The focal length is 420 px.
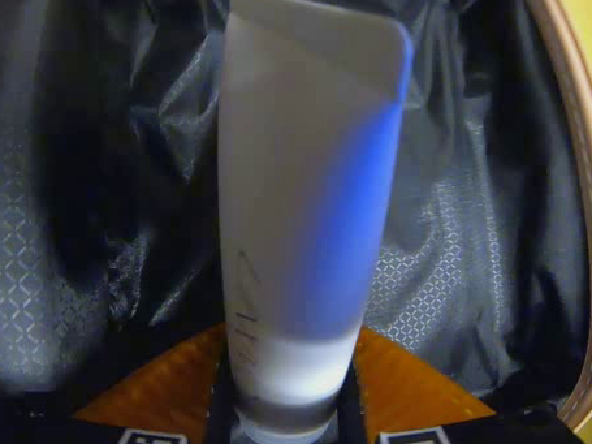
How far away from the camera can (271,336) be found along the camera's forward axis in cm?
8.5

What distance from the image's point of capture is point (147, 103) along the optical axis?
0.142 m

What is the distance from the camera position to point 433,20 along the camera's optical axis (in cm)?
19.5

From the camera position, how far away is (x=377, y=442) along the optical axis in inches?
3.01

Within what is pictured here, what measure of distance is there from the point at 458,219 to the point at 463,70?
0.094m

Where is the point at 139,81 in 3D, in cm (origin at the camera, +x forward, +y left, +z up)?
(14.1, 6.1, 5.9)

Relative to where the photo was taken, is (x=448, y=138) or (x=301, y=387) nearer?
(x=301, y=387)

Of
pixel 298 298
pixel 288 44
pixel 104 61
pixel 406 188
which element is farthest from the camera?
pixel 406 188

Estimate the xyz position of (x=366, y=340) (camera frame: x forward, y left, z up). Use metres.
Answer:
(0.135, -0.024, -0.047)

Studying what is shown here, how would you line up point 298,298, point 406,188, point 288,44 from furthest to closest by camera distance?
point 406,188 → point 298,298 → point 288,44

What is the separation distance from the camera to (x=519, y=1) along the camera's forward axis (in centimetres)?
16.3

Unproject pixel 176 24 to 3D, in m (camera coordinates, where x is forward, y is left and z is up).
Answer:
(0.144, 0.050, 0.089)

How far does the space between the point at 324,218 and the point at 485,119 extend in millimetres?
181

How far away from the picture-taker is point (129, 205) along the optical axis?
0.441 feet

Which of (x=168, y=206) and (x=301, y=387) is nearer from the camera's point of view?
(x=301, y=387)

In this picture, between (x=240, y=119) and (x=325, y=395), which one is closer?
(x=240, y=119)

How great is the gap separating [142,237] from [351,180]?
0.100 meters

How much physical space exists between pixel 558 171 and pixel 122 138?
7.57 inches

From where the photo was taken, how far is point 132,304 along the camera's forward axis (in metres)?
0.137

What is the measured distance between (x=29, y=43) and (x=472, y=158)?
20.8 cm

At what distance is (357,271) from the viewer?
7.6 cm

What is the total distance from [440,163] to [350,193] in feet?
0.499

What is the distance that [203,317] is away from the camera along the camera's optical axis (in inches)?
5.86
